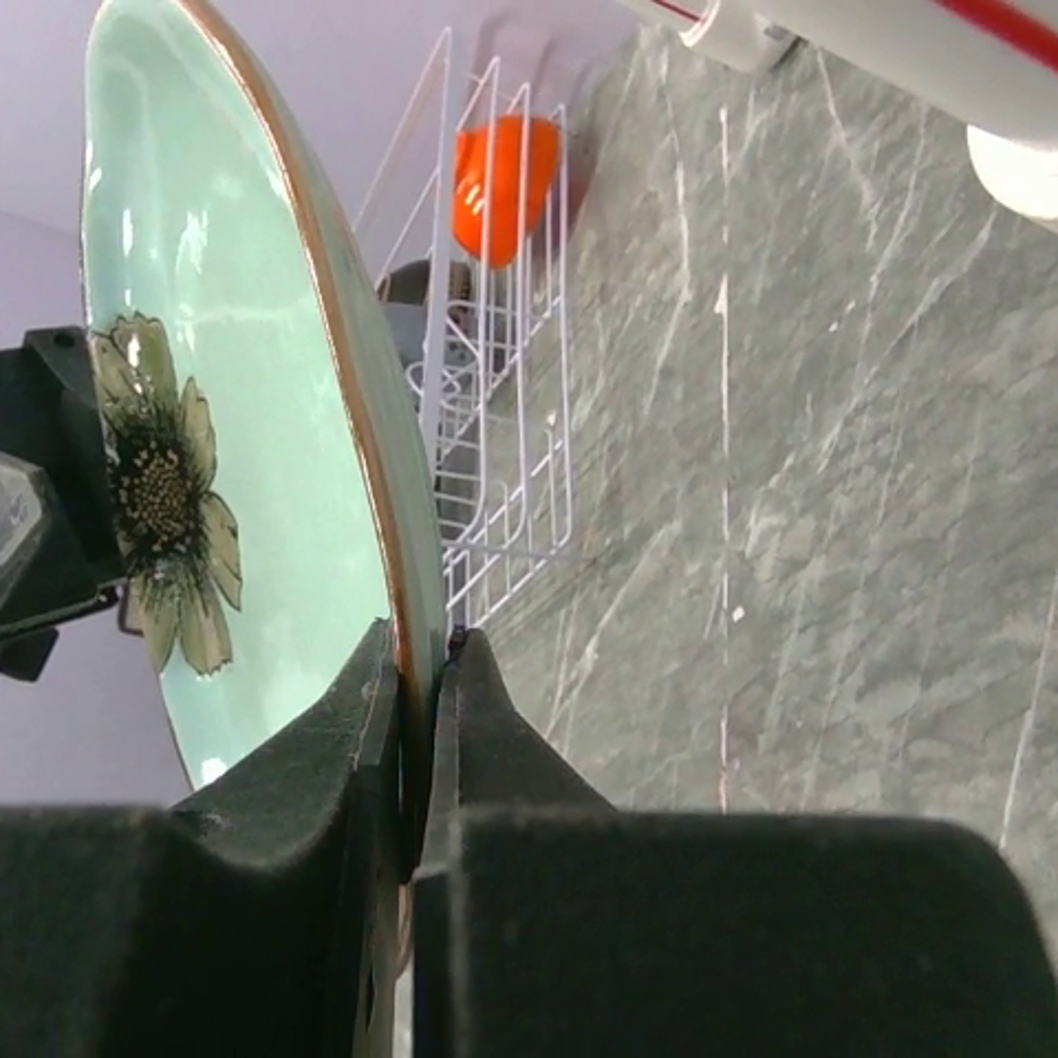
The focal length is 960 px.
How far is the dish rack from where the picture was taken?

68.1 cm from the camera.

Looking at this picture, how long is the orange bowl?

It's about 10.2 cm long.

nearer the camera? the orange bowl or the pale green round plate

The pale green round plate is closer to the camera.

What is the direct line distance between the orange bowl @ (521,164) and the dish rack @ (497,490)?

Looks like 22.4 cm.

